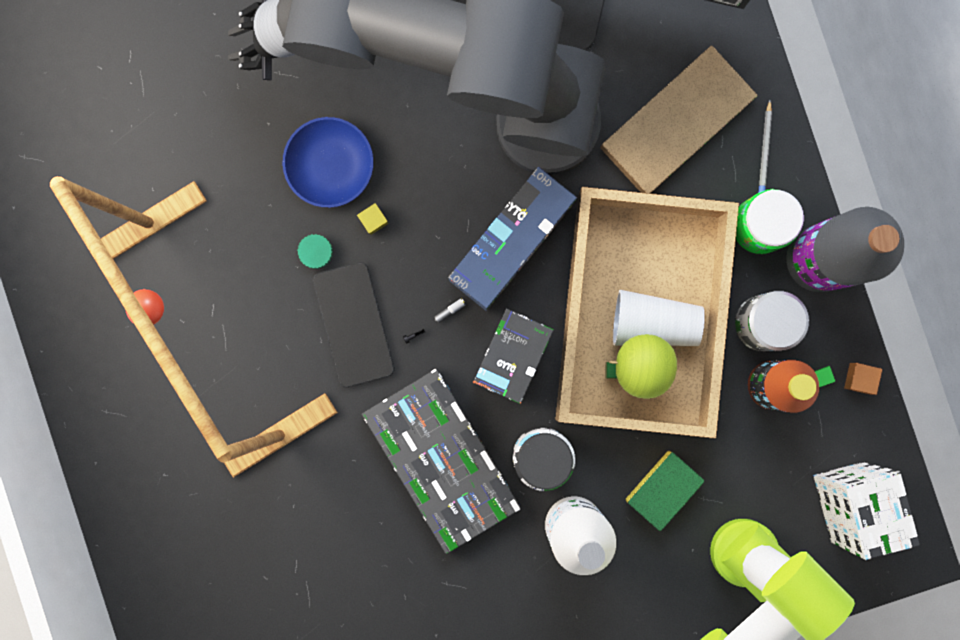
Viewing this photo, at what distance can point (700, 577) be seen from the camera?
6.193 feet

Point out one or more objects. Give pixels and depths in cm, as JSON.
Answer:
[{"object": "sponge", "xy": [664, 490], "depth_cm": 185.4}, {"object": "box", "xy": [866, 510], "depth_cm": 172.0}]

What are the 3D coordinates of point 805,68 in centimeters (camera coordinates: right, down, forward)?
(59.1, -45.7, 260.6)

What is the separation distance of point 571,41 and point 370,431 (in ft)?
1.904

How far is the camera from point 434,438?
186.1cm

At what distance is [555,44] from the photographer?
60.06 inches

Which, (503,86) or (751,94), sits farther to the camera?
(751,94)

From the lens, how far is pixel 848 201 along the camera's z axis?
2598 mm

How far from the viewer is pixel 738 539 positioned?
5.874ft

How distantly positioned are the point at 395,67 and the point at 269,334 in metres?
0.392

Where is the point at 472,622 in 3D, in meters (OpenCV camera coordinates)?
(-0.010, 0.398, 1.886)

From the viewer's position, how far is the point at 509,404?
1.895 metres

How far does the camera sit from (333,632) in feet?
6.187

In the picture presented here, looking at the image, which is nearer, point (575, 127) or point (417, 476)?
point (575, 127)

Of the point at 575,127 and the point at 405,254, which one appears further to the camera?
the point at 405,254

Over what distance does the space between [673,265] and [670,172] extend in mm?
123

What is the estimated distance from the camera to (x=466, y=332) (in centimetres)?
189.8

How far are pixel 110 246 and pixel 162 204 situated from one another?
88mm
